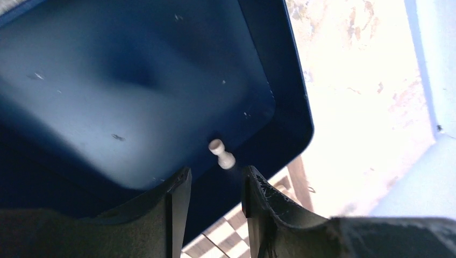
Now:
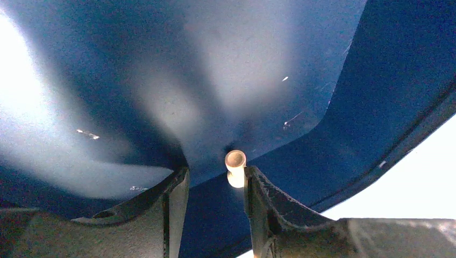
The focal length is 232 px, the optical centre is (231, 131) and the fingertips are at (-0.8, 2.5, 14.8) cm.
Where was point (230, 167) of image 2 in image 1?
[213, 151]
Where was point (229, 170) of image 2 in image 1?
[215, 154]
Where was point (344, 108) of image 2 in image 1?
[285, 95]
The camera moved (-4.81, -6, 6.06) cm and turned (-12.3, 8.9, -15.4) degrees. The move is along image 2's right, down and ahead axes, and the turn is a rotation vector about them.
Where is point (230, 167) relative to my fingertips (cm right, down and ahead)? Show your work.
Match in image 1: (213, 151)
Lens distortion: small
Without the rotation = (213, 151) rotated by (12.3, -8.9, 15.4) degrees = (178, 91)
Parallax in y = 91 − 167 = -76 px
Pixels from centre = 91 − 131 = -40 px
Depth = (focal length × move down − pixels from centre × move ahead) ÷ parallax = (232 × (-6) − (-40) × 6.06) ÷ (-76) = (-1392 − (-242.4)) ÷ (-76) = -1149.6 ÷ (-76) = 15.1 cm
Right of the camera = (x − centre x) × depth ÷ focal length = (230 − 231) × 15.1 ÷ 232 = -0.1 cm
Down from the camera = (y − centre y) × depth ÷ focal length = (167 − 131) × 15.1 ÷ 232 = 2.3 cm
From the fingertips = (right, down, depth) − fingertips = (-0.1, 2.3, 15.1) − (-0.8, 2.5, 14.8) = (0.7, -0.2, 0.3) cm
Is that point where the fingertips would close? yes
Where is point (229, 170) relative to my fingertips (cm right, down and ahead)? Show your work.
Match in image 1: (215, 154)
Lens distortion: small
Without the rotation = (215, 154) rotated by (12.3, -8.9, 15.4) degrees = (179, 94)
Parallax in y = 94 − 170 = -76 px
Pixels from centre = 94 − 131 = -37 px
Depth = (focal length × move down − pixels from centre × move ahead) ÷ parallax = (232 × (-6) − (-37) × 6.06) ÷ (-76) = (-1392 − (-224.22)) ÷ (-76) = -1167.78 ÷ (-76) = 15.4 cm
Right of the camera = (x − centre x) × depth ÷ focal length = (229 − 231) × 15.4 ÷ 232 = -0.1 cm
Down from the camera = (y − centre y) × depth ÷ focal length = (170 − 131) × 15.4 ÷ 232 = 2.6 cm
From the fingertips = (right, down, depth) − fingertips = (-0.1, 2.6, 15.4) − (-0.8, 2.5, 14.8) = (0.7, 0.1, 0.6) cm
Is that point where the fingertips would close? yes
